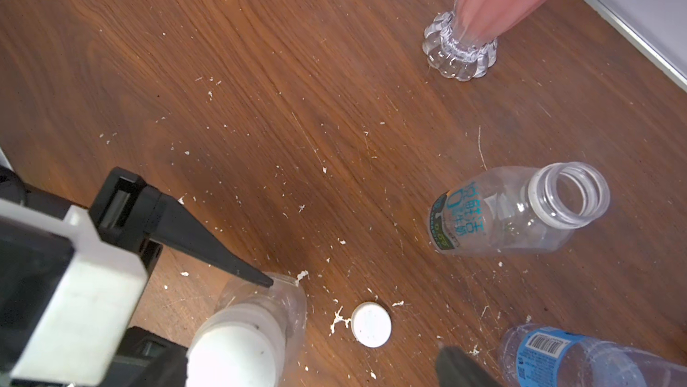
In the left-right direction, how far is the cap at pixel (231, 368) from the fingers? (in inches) left by 1.2 inches
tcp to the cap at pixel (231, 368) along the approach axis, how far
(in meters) 0.022 meters
